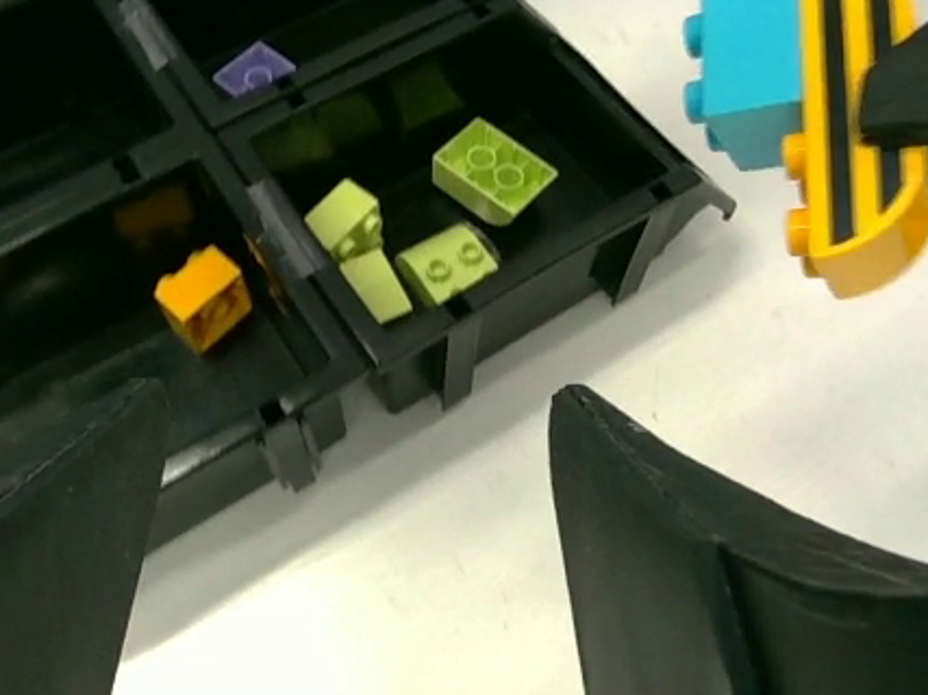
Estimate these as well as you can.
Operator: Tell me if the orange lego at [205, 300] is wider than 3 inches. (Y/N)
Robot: N
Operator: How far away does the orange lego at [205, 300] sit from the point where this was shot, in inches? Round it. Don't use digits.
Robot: thirteen inches
